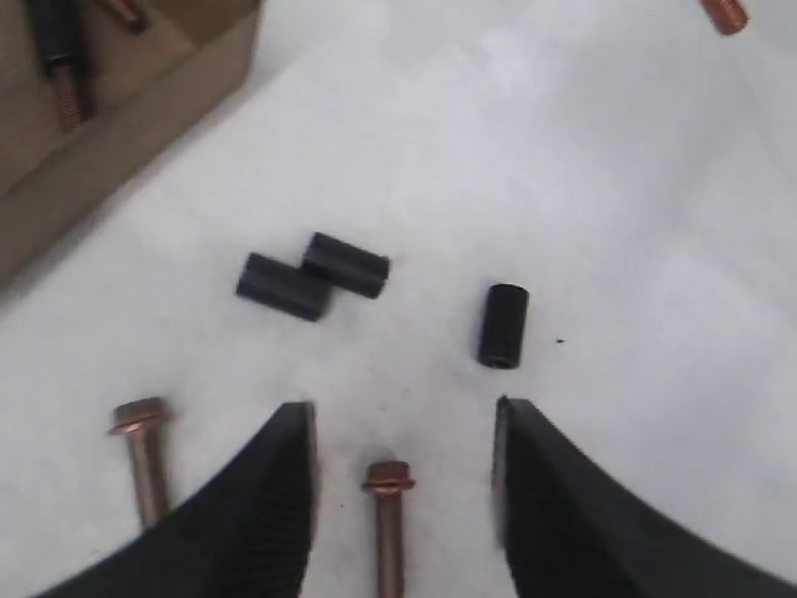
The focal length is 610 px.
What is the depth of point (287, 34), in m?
0.276
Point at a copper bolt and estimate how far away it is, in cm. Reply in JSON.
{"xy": [140, 420], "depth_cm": 20.4}
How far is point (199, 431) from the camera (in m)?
0.221
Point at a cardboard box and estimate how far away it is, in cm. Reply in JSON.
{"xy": [212, 40], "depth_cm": 21.7}
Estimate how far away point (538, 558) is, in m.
0.090
